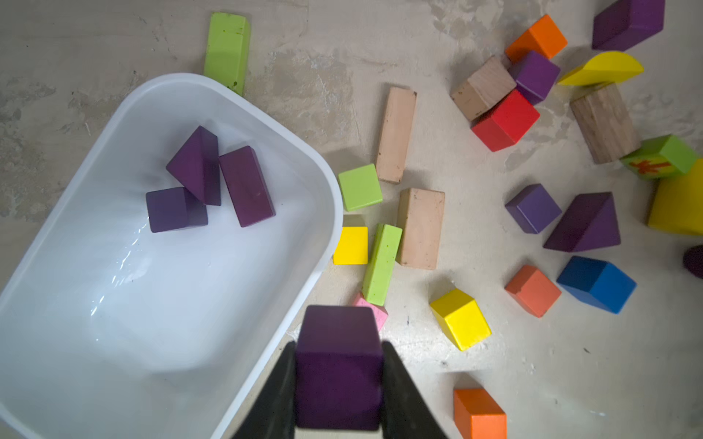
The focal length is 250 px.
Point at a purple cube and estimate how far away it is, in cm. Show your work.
Pixel: (338, 352)
Edges: (296, 366), (381, 369)
Apparent size = √((381 - 296)² + (369 - 366)²) = 85 px
True size ≈ 2.6 cm
Depth = focal length × true size / apparent size = 250 × 2.6 / 85 = 7.6 cm
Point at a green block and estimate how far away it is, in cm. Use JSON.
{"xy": [230, 29], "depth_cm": 20.3}
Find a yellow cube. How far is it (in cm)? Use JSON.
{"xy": [455, 308], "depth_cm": 19.6}
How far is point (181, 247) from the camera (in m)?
0.215
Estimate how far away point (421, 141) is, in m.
0.220
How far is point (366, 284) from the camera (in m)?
0.204
